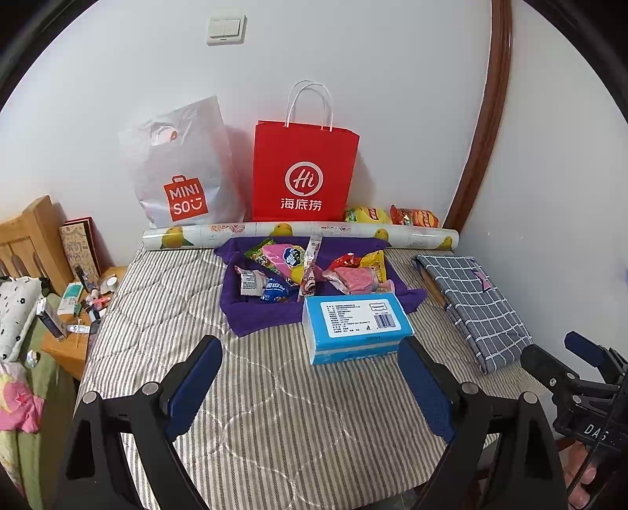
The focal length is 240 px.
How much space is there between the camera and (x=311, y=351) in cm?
33.2

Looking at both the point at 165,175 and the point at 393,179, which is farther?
the point at 393,179

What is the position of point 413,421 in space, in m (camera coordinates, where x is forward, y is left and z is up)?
(0.274, -0.149, -0.213)

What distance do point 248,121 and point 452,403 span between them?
2.065 feet

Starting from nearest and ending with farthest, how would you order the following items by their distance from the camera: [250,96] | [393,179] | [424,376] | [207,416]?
[424,376] → [207,416] → [250,96] → [393,179]

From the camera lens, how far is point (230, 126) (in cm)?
49.2

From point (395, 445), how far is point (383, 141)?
694 millimetres

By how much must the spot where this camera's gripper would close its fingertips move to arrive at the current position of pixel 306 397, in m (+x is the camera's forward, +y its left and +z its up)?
(0.165, 0.005, -0.134)

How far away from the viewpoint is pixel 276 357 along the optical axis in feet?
1.114

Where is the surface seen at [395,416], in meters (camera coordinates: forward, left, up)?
(0.281, -0.120, -0.203)

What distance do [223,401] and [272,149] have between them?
0.468 m

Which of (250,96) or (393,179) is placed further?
(393,179)

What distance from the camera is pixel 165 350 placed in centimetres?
31.1

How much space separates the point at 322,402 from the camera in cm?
29.2

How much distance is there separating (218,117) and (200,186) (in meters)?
0.154

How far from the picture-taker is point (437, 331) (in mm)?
417

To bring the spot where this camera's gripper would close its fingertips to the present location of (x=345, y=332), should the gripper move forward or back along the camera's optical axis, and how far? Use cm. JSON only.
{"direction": "forward", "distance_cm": 18.9}

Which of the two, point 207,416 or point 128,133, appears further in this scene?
point 128,133

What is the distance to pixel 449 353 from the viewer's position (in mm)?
375

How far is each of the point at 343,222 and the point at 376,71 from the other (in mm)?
424

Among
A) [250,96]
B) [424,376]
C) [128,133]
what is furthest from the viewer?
[250,96]

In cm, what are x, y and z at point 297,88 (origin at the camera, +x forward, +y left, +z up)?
(45.7, 3.1, 44.4)

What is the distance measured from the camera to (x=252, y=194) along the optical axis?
52.0 centimetres

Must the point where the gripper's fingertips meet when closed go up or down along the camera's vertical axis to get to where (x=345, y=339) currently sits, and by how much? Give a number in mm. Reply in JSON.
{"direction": "down", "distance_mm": 55}

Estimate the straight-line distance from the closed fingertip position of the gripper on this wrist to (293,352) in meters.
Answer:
0.238

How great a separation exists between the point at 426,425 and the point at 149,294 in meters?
0.526

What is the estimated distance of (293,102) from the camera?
1.569 ft
